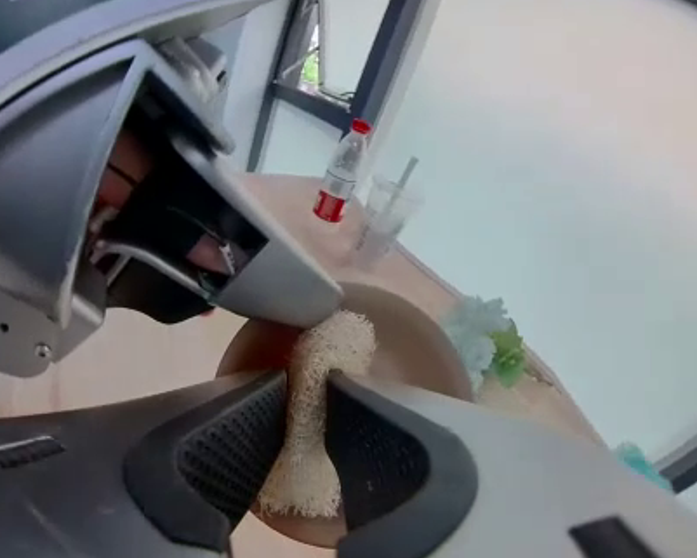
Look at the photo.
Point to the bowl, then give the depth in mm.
(433, 336), 133 millimetres
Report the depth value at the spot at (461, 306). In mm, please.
385 millimetres
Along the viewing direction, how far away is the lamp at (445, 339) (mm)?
This image doesn't seem to have a lamp in it.
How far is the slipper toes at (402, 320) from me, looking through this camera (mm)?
I don't see the slipper toes anywhere in the frame.
